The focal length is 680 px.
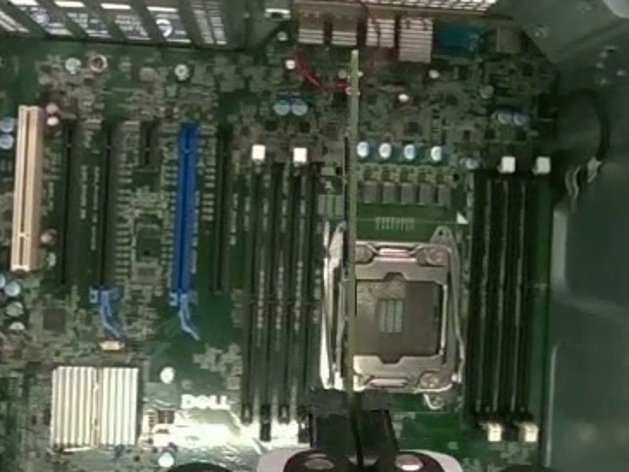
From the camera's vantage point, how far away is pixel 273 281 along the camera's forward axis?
37.4 cm

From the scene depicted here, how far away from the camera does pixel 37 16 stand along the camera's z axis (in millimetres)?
316

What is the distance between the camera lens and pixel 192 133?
1.185 feet

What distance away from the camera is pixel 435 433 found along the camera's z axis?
0.387m

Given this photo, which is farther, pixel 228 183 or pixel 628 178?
pixel 228 183

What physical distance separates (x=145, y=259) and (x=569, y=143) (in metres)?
0.238

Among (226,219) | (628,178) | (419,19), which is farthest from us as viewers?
(226,219)

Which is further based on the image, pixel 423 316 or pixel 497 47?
pixel 423 316

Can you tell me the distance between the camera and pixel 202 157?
36.9 centimetres

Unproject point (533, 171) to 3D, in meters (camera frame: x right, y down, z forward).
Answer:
(0.120, -0.036, 0.370)

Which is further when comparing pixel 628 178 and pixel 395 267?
pixel 395 267

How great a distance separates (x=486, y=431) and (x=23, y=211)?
27.3cm

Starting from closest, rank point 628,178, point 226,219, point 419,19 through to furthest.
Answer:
point 628,178, point 419,19, point 226,219

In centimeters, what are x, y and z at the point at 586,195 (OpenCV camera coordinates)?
(14.3, -2.1, 35.4)

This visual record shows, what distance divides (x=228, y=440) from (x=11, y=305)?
13.7 centimetres

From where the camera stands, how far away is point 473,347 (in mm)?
385

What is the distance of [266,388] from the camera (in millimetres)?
375

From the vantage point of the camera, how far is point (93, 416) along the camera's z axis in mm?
366

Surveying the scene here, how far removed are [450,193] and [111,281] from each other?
0.190m

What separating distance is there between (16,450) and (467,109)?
12.18 inches

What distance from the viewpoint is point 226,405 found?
376 mm

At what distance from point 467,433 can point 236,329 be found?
14.3 centimetres

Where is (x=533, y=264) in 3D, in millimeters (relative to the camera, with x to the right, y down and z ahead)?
(125, 16, 386)
